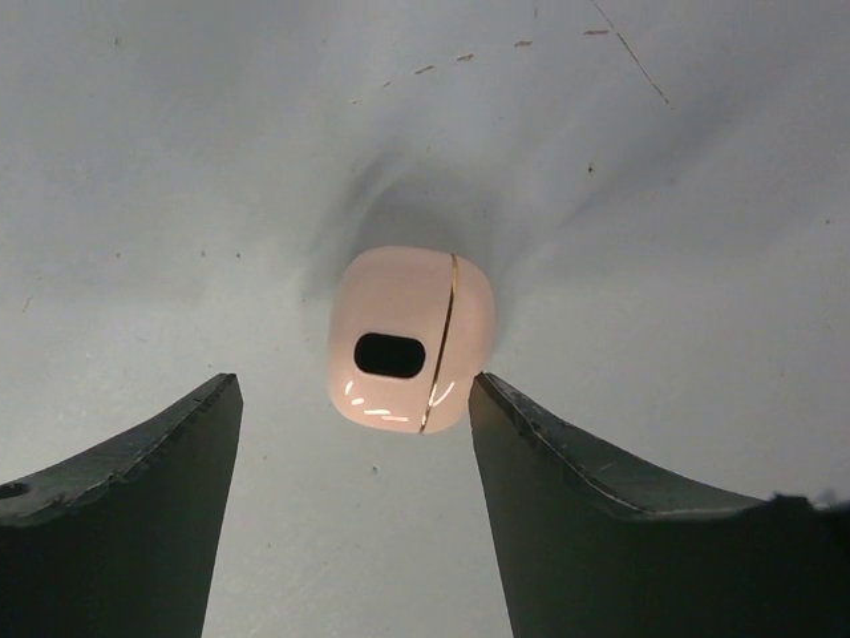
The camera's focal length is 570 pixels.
What would you say the width of the pale pink charging case is, in centimetres? Leave out the unit. -> 4.3
Could you estimate how far the pale pink charging case is from the camera, in centimetres? Leave out the unit. -> 15.0
Quick check: how far is the tabletop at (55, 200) from the pale pink charging case at (408, 339), in centimetres? Leave out the unit. -> 10.6
